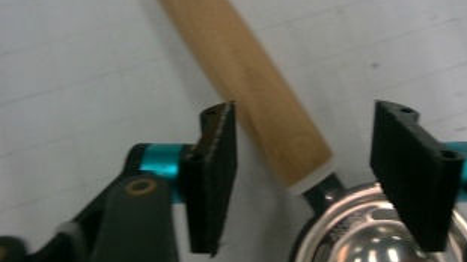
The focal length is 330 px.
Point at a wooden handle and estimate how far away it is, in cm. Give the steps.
Position in the image: (228, 50)
Opposite edges: (205, 70), (253, 36)
Apparent span = sqrt((253 - 205)^2 + (70 - 36)^2) = 59 px
Physical span ≈ 2.1 cm
Depth = focal length * physical span / apparent span = 330 * 2.1 / 59 = 11.7 cm
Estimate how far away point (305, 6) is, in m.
0.137
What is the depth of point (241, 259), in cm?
12.2
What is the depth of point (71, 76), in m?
0.128
